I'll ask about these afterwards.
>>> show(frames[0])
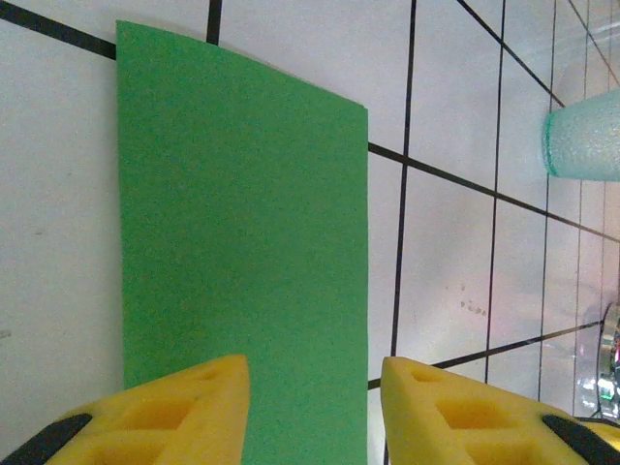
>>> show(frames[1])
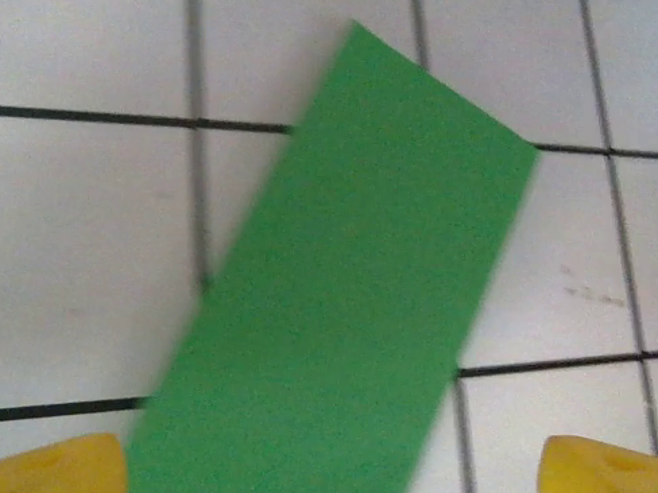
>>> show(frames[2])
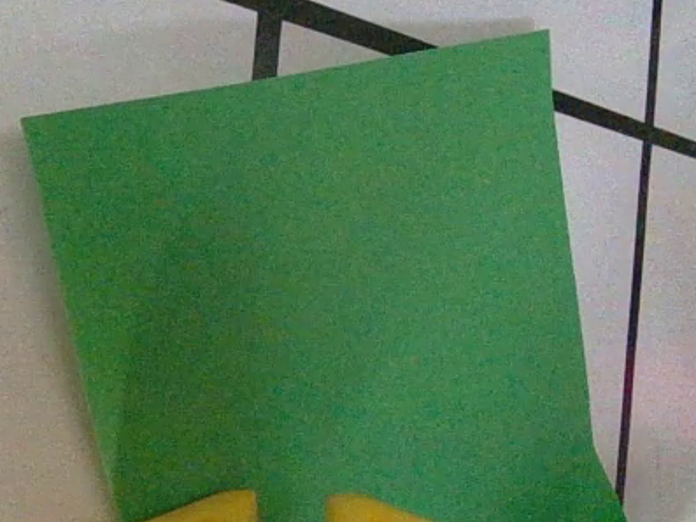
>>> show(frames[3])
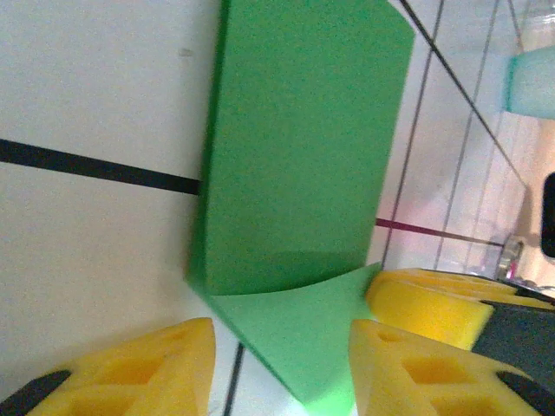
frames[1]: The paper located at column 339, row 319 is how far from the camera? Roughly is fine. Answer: Approx. 8 in
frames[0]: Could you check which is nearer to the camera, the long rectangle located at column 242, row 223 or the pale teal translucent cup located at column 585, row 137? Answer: The long rectangle
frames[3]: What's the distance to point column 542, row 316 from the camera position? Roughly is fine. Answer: Approx. 4 in
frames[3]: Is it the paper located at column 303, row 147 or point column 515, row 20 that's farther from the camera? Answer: Point column 515, row 20
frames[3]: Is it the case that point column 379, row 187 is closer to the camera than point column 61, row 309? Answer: No
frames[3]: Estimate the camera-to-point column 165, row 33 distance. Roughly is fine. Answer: Approx. 3 in
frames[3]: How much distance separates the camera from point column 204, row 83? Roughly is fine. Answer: Approx. 3 in
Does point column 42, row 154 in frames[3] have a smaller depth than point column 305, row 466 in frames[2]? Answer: Yes
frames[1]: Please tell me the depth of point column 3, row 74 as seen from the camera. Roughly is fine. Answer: Approx. 7 in
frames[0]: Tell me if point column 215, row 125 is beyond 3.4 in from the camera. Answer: Yes
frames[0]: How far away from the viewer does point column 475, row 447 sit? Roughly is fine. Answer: Approx. 2 in
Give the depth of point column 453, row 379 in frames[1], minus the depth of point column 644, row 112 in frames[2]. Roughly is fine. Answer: 2 in
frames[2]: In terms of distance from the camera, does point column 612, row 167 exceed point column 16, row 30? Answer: Yes
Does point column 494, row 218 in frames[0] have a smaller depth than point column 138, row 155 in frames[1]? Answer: No
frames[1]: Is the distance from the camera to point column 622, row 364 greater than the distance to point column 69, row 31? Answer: Yes
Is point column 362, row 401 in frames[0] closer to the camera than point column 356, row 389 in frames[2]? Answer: No
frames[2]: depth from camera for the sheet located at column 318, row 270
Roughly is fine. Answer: Approx. 4 in
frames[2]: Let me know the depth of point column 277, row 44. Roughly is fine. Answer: Approx. 4 in
